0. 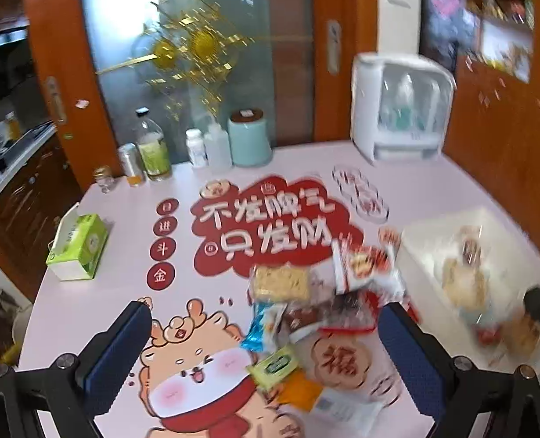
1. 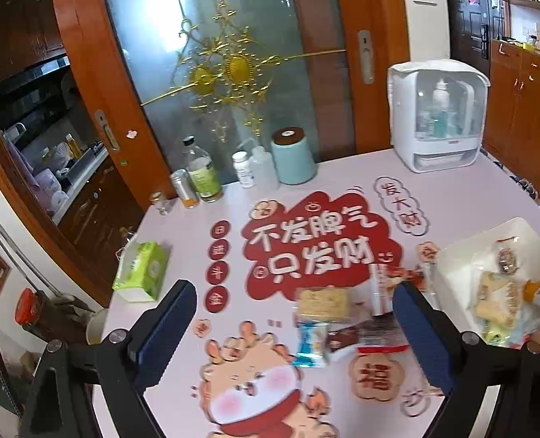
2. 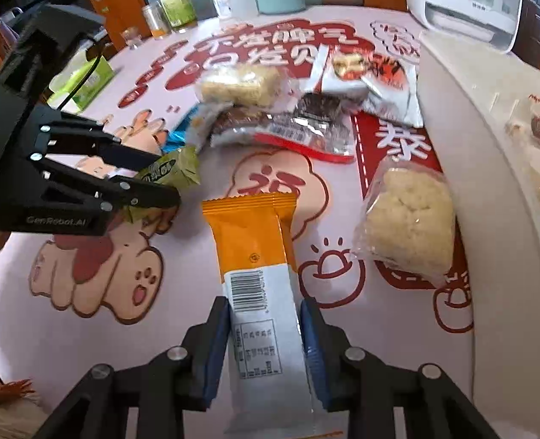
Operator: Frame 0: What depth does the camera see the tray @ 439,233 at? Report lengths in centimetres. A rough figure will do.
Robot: 41 cm
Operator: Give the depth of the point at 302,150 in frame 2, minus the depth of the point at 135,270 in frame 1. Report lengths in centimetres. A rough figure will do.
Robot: -29 cm
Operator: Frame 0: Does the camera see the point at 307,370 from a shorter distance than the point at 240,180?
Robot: yes
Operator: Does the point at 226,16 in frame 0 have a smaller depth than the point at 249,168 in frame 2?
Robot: no
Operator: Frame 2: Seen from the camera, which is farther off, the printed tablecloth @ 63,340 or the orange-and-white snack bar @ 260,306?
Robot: the printed tablecloth
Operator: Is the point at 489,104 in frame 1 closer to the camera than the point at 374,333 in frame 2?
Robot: no
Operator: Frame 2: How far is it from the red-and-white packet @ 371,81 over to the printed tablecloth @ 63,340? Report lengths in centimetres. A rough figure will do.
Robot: 36 cm
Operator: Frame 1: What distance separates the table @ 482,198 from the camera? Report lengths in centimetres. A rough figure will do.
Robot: 48 cm
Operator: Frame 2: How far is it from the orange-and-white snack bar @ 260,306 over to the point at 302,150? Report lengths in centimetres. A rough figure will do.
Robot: 14 cm
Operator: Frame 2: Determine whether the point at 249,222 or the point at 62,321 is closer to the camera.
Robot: the point at 249,222
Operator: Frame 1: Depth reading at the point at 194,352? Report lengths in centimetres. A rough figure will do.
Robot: 41 cm
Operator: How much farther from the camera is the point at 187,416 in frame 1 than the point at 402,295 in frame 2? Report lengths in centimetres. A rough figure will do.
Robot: 17 cm
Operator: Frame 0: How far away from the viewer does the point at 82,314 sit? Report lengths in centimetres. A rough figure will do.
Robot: 37 cm
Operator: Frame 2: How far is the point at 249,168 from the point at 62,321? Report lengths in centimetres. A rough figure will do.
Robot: 22 cm
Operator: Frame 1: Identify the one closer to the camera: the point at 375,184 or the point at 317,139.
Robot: the point at 375,184
